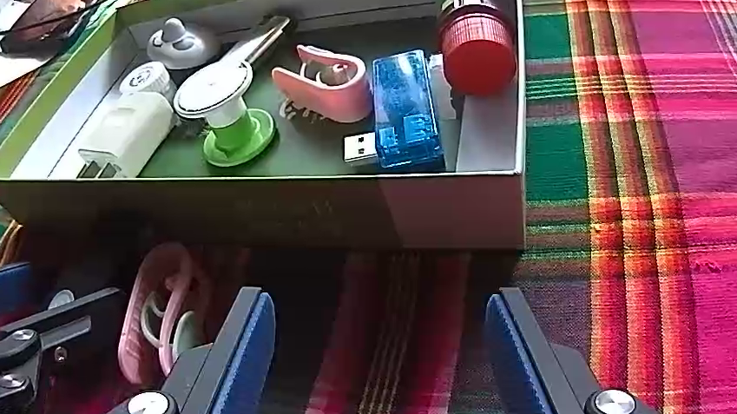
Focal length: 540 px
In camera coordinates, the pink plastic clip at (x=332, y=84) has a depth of 224 mm.
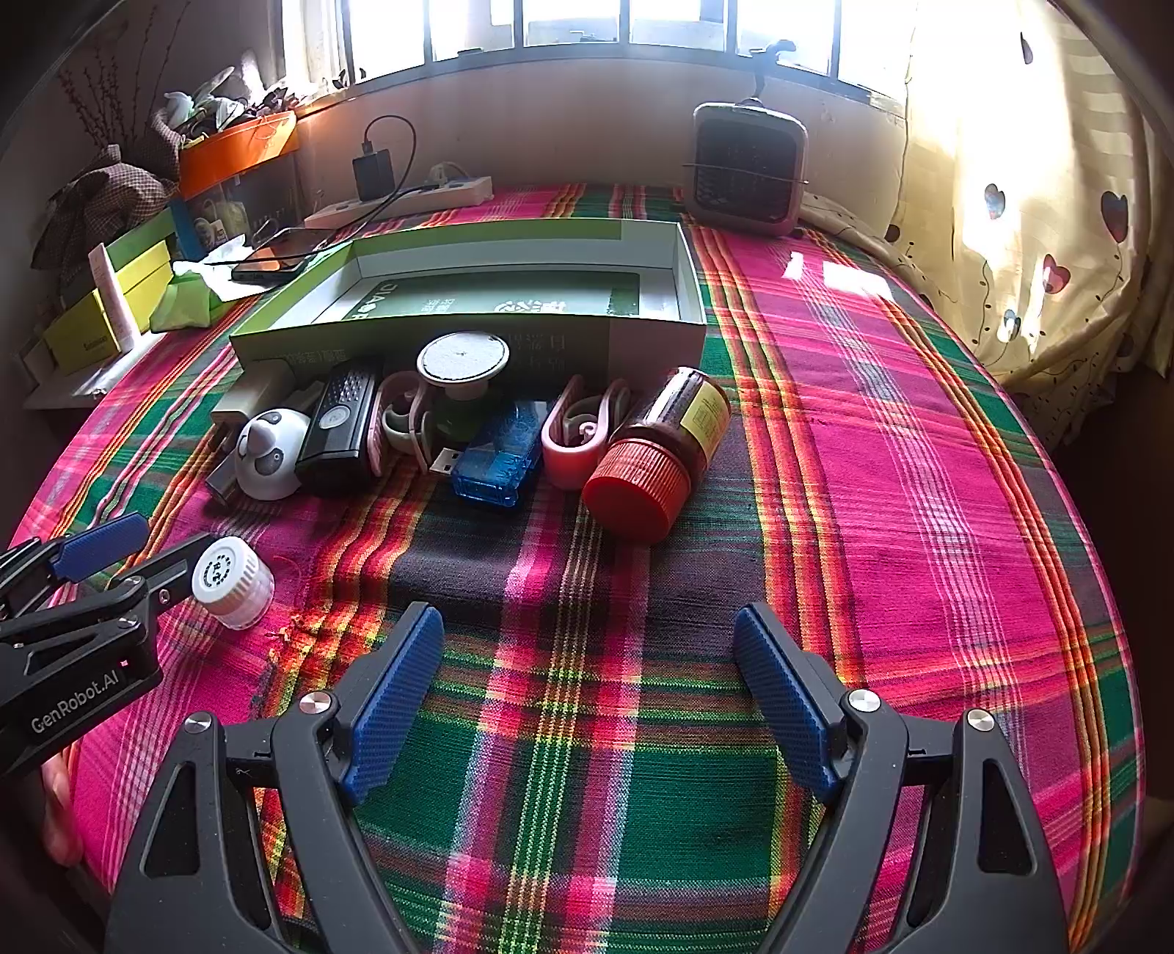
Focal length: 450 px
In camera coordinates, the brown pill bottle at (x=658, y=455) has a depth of 125 mm.
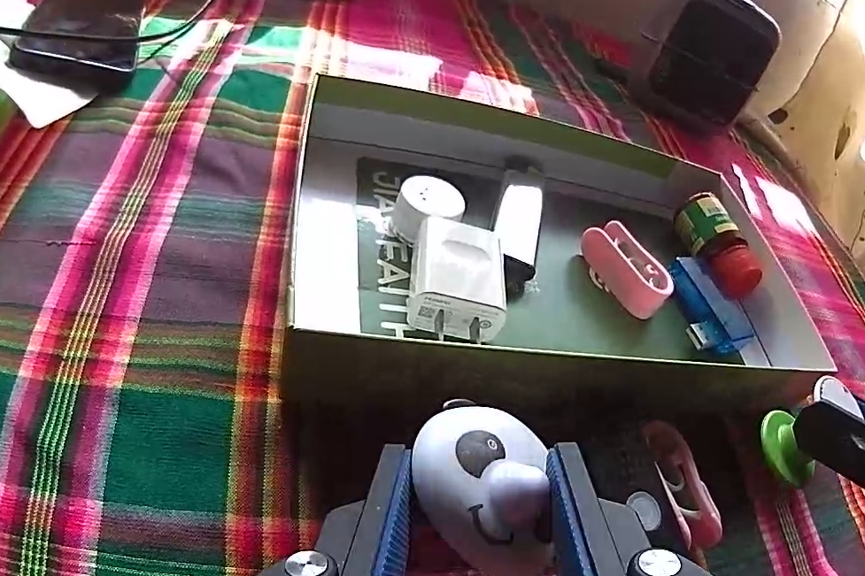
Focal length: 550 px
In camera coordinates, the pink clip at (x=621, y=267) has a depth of 240 mm.
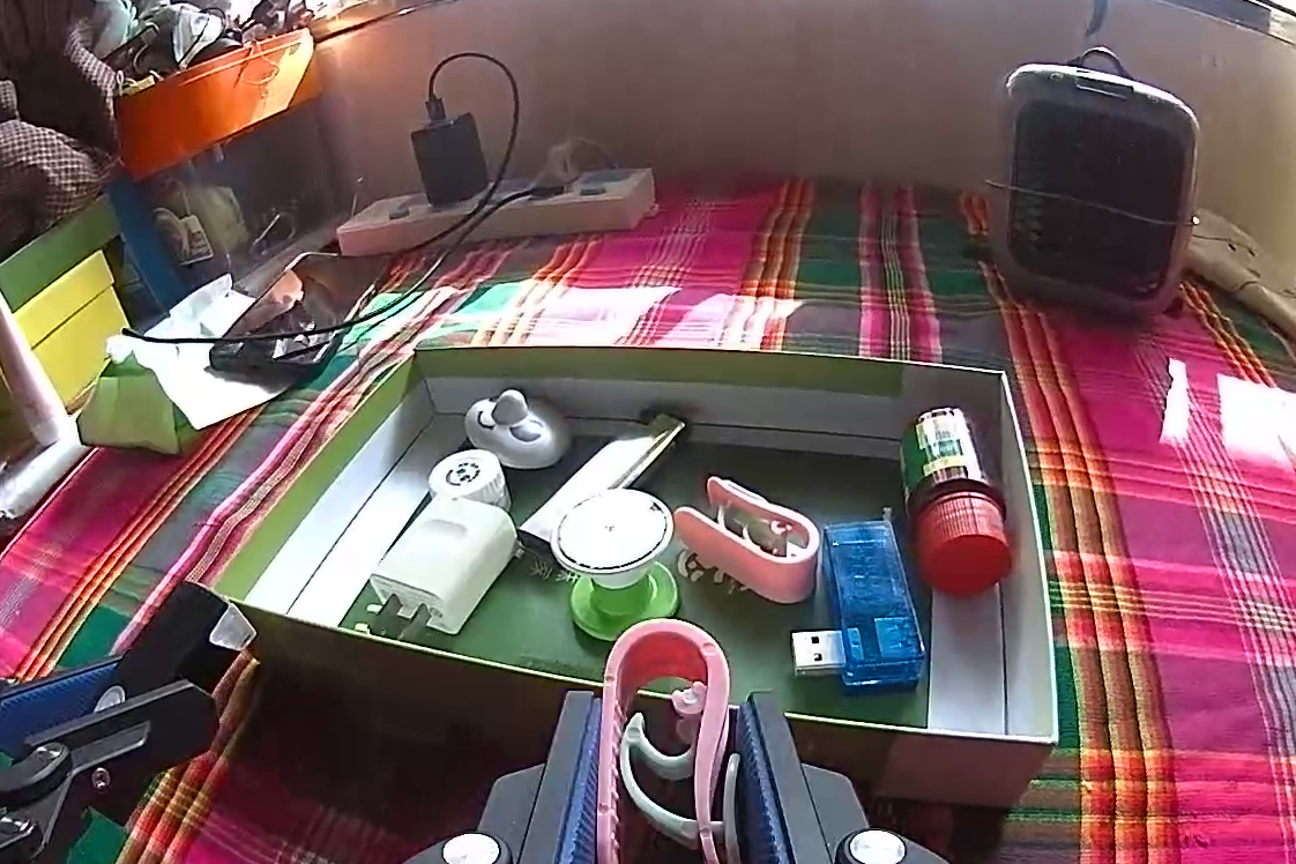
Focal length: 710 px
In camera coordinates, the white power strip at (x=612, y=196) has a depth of 454 mm.
